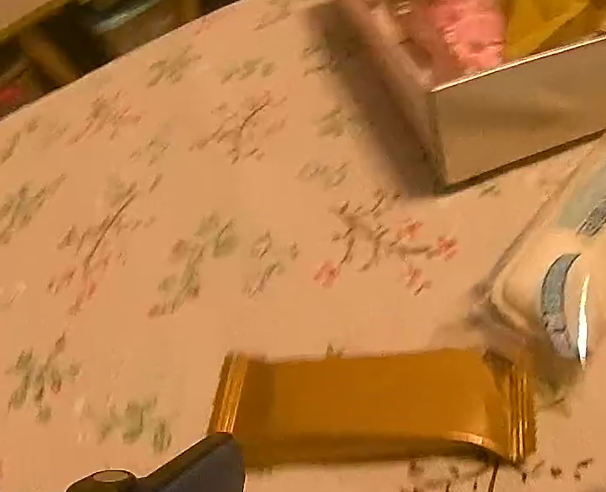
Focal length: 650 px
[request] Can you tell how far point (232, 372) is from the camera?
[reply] Estimated at 22.0 centimeters.
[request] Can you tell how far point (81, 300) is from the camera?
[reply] Estimated at 27.9 centimeters.
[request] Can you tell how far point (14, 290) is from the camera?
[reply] Estimated at 30.1 centimeters.
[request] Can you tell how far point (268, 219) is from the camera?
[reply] Estimated at 27.4 centimeters.
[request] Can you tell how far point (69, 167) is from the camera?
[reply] Estimated at 35.6 centimeters.
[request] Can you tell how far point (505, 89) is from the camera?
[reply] Estimated at 22.1 centimeters.
